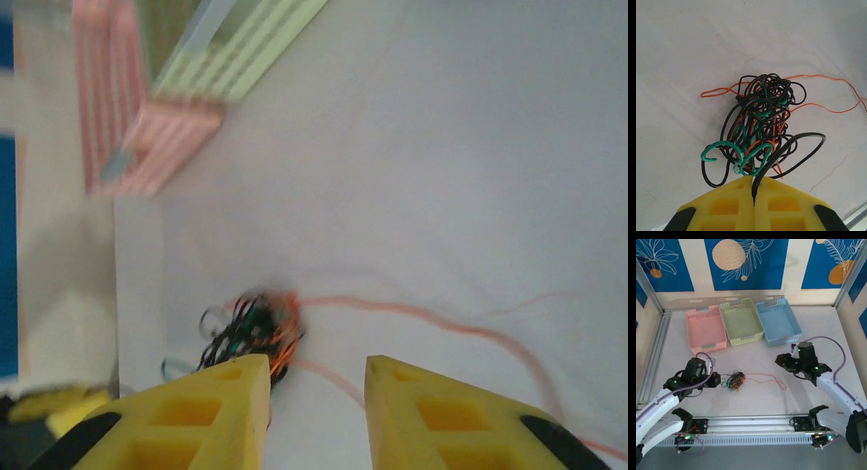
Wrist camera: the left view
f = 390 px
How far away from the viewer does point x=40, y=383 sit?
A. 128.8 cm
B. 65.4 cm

B

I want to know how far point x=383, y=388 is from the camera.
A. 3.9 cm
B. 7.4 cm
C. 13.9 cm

B

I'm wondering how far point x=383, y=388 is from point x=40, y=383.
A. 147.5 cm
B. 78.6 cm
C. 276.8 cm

B

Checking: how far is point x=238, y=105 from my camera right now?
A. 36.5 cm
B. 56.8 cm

A

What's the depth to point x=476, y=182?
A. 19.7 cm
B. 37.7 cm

A

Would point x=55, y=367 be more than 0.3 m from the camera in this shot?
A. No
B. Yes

B

